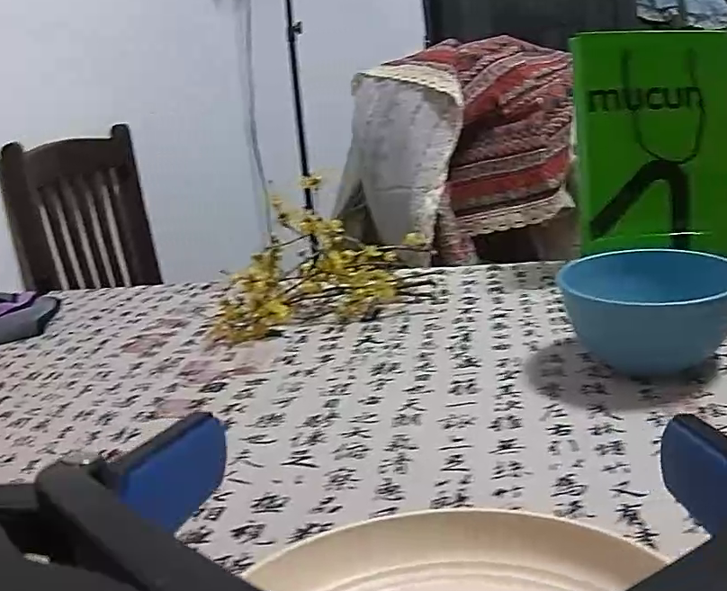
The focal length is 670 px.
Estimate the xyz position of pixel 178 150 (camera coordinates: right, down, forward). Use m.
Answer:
(-0.503, -0.381, 1.730)

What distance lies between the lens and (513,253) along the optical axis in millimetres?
1407

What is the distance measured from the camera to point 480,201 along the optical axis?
1.279 m

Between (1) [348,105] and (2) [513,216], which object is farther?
(1) [348,105]

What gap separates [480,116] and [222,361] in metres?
0.802

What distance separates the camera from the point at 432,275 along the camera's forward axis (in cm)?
83.2

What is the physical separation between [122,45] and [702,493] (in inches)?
63.41

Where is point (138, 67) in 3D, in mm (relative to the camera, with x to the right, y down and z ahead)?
(-567, -549, 1519)

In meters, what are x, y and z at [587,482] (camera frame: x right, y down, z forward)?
(0.130, 0.112, 0.371)

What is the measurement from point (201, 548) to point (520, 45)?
1.291 metres

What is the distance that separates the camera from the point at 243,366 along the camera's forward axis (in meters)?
0.618

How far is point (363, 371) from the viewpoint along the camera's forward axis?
0.575 meters

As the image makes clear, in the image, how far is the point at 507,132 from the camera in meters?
1.250

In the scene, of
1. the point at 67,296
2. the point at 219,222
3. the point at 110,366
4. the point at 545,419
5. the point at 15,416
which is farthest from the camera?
the point at 219,222

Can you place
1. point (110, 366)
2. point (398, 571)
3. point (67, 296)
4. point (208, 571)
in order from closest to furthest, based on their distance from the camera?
point (208, 571), point (398, 571), point (110, 366), point (67, 296)

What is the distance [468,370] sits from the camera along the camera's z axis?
0.552m

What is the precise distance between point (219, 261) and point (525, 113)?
1.065 metres

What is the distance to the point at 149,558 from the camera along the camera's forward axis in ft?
0.228

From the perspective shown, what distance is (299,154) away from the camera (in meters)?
2.037

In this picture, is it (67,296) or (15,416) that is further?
(67,296)

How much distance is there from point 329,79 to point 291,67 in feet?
0.518

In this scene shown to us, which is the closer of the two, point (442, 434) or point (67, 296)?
point (442, 434)

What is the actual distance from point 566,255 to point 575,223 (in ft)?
0.273
